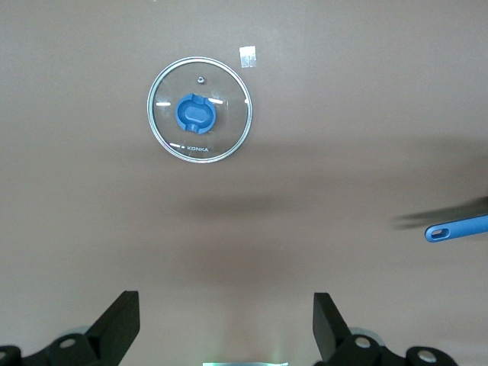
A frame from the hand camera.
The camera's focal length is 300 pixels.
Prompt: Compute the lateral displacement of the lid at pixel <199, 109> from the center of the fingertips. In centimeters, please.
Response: Left 6.2 centimeters

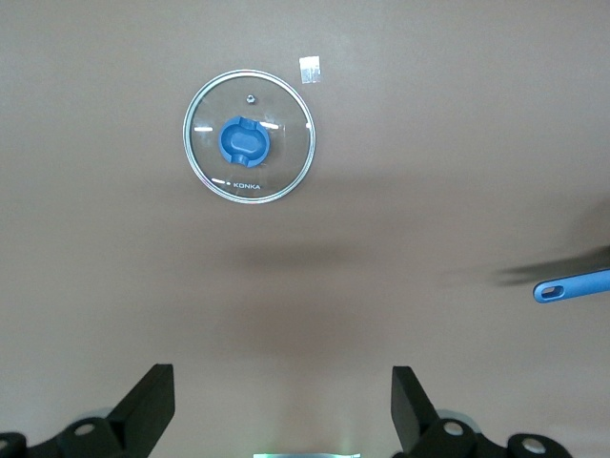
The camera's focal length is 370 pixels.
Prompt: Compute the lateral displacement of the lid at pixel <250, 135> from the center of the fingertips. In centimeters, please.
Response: Left 6.0 centimeters

